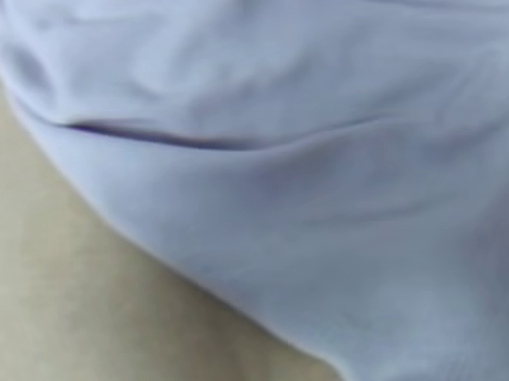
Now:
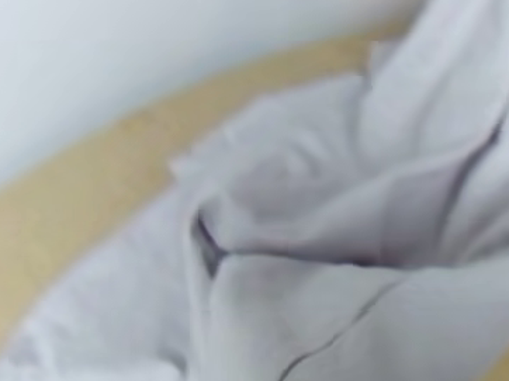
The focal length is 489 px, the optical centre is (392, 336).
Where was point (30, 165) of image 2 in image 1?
out of view
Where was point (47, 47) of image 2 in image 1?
out of view
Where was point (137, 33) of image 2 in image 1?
out of view
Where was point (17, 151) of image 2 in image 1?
out of view
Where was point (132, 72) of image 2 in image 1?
out of view
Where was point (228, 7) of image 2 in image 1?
out of view
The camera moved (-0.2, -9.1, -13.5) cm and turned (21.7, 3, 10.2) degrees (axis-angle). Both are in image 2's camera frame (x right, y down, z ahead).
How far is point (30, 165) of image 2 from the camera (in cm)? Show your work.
Same point in image 1: out of view, so can't triangulate
Estimated depth ~ 38.1 cm
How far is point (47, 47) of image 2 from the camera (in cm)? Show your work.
Same point in image 1: out of view, so can't triangulate
Estimated depth ~ 31.2 cm
